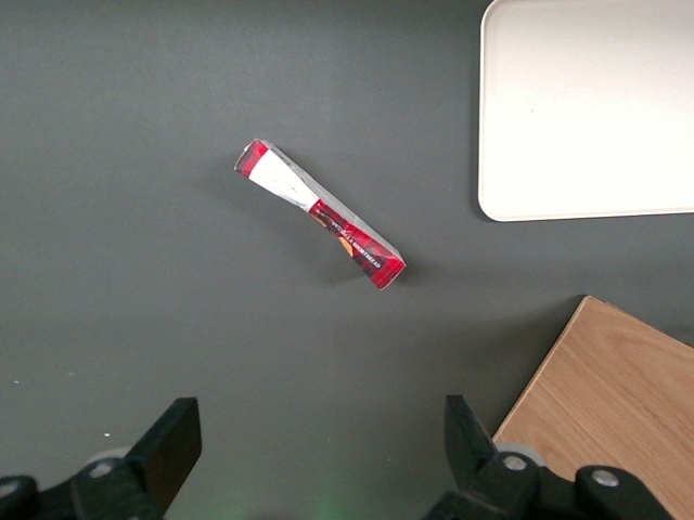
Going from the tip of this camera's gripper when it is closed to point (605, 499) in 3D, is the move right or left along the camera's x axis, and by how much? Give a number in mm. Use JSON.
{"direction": "right", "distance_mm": 66}

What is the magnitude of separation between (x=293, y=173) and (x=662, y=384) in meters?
0.428

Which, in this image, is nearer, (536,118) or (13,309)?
(536,118)

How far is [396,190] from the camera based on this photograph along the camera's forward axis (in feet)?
1.791

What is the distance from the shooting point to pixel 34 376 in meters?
0.618

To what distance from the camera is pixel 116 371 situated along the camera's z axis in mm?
614

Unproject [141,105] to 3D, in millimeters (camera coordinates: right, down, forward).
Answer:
(-262, -201, 524)

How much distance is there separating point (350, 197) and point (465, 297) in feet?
0.686

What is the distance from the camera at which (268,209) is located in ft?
1.819

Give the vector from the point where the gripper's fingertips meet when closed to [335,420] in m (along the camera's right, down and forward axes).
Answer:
(-0.010, 0.181, 0.467)

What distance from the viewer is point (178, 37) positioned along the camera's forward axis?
50.5cm

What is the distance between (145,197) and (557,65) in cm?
54.5

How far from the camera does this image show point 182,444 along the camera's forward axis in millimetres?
133

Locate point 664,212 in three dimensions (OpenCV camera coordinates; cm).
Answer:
(41.1, -6.9, 54.7)

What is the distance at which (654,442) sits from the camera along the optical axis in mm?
396

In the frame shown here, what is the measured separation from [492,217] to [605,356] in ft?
0.701

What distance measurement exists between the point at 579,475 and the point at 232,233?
51.7 cm

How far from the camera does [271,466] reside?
651mm

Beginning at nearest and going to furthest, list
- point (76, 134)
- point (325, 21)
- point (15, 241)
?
point (325, 21) → point (76, 134) → point (15, 241)

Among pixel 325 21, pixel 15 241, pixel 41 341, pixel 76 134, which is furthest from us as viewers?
pixel 41 341

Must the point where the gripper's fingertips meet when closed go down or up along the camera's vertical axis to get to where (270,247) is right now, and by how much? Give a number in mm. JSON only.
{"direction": "up", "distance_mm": 77}

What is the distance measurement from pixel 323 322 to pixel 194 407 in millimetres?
450

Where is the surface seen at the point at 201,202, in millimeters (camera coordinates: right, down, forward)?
(-196, -84, 553)

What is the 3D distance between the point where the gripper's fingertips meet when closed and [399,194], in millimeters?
417

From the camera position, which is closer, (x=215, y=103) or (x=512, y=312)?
(x=215, y=103)

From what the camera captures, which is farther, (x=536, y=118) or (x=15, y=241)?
(x=15, y=241)

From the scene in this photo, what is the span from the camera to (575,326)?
0.566 meters
